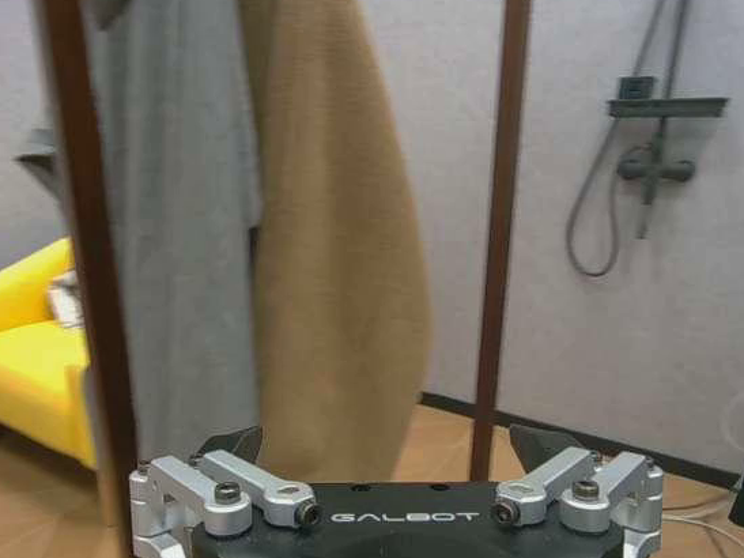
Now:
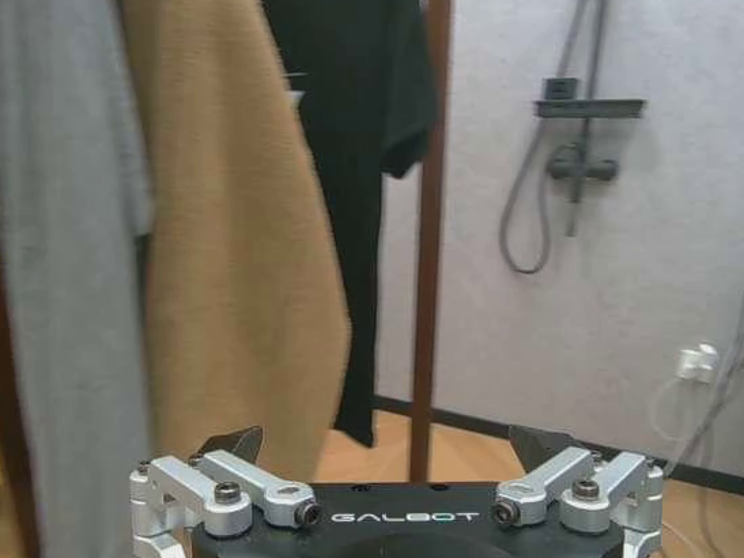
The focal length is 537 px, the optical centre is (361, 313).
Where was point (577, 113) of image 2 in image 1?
[652, 113]
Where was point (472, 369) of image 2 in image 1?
[533, 372]
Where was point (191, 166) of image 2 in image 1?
[298, 164]
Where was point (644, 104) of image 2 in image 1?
[726, 102]
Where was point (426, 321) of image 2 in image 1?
[493, 321]
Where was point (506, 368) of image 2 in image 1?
[569, 372]
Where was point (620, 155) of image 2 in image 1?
[698, 156]
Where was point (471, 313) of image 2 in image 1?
[533, 315]
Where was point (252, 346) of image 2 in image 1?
[345, 334]
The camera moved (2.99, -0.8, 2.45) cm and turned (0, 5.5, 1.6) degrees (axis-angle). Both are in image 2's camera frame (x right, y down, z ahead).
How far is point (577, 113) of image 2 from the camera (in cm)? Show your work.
In image 1: (652, 113)
Lens distortion: small
With the camera's turn undone = (652, 113) rotated by (0, -5.5, -1.6) degrees = (583, 115)
Disparity in x = 583 − 577 = 6 px, too small to triangulate
Estimated depth ≈ 144.9 cm
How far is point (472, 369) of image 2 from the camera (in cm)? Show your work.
In image 1: (533, 372)
Lens distortion: small
With the camera's turn undone = (533, 372) rotated by (0, -5.5, -1.6) degrees = (479, 366)
Disparity in x = 479 − 472 = 7 px, too small to triangulate
Estimated depth ≈ 188.9 cm
